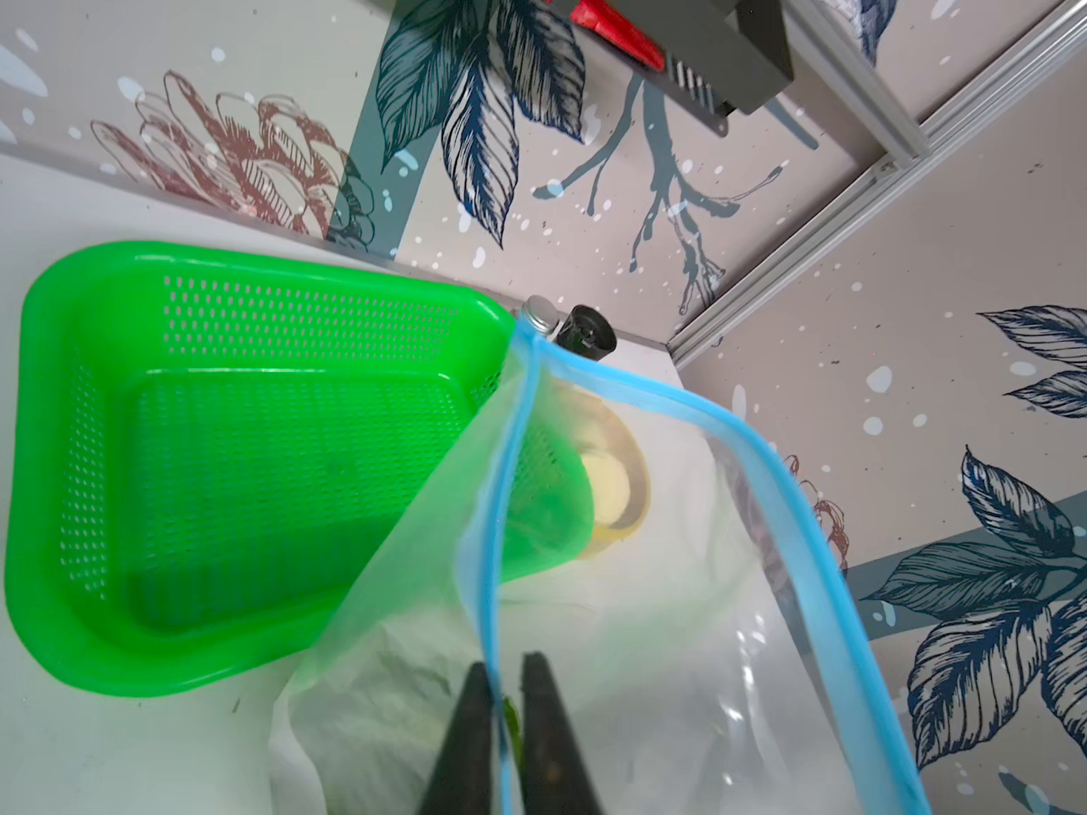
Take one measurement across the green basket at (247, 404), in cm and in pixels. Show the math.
Actual size ~ 27.0 cm
Edges: (220, 677), (276, 258)
Size in pixels = sqrt((276 - 220)**2 + (677 - 258)**2) = 423 px
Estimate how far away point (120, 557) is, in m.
0.302
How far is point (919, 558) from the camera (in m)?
0.604
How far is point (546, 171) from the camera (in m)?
0.600
